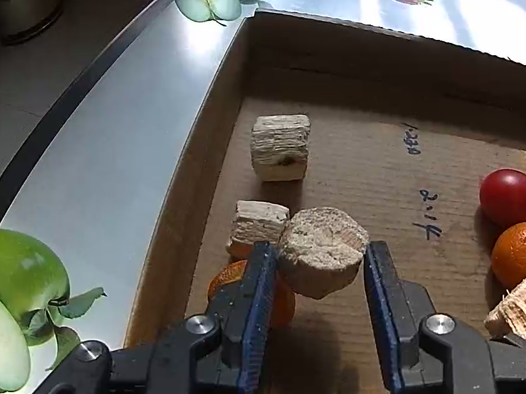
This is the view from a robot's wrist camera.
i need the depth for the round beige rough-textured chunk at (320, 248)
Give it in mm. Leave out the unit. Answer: 116
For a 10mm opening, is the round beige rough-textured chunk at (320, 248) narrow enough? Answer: No
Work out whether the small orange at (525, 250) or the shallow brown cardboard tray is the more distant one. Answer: shallow brown cardboard tray
